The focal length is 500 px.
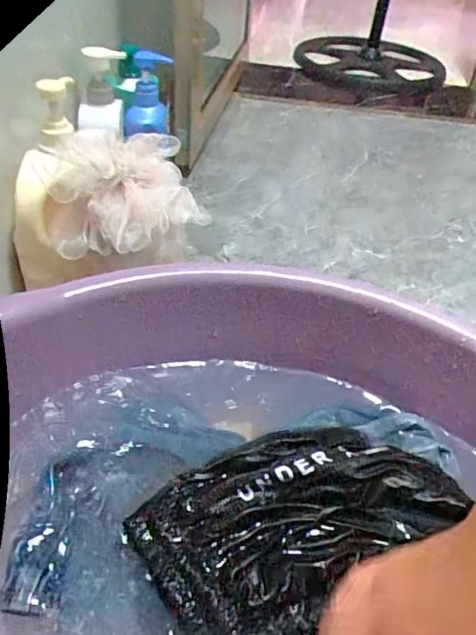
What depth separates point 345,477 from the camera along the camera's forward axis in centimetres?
37.2

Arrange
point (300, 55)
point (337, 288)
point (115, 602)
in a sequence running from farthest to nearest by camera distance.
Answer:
point (300, 55), point (337, 288), point (115, 602)

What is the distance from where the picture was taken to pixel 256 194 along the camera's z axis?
101.4 centimetres

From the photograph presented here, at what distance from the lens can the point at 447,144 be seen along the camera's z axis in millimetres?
1280

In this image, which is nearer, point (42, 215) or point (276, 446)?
point (276, 446)

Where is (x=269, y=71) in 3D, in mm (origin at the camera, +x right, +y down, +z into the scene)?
(100, -773, 1576)

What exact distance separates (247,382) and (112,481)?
0.498 ft

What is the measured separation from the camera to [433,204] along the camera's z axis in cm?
101.0

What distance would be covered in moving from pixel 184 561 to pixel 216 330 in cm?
20.2

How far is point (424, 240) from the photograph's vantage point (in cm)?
90.0

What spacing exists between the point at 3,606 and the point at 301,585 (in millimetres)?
191

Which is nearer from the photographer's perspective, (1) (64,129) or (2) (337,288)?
(2) (337,288)

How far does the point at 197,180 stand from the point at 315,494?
798mm

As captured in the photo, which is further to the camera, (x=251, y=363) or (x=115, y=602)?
(x=251, y=363)

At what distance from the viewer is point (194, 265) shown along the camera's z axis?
451mm

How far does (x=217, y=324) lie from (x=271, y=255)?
0.418 metres

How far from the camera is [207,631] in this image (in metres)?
0.313

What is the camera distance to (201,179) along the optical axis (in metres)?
1.045

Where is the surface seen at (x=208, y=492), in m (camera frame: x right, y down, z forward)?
(-0.021, 0.129, 0.369)

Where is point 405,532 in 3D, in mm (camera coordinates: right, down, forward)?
(120, 154, 360)

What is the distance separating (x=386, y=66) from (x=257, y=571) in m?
1.794

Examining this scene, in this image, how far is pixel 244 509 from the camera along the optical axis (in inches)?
14.15

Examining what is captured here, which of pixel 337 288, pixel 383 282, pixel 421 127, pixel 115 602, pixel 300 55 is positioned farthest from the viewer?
pixel 300 55
